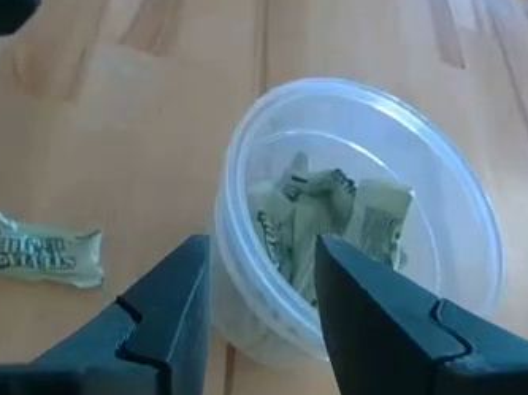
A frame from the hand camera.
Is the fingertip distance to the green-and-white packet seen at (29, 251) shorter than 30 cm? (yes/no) yes
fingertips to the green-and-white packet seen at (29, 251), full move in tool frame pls left: 8.9 cm, then down: 4.5 cm, then forward: 8.6 cm
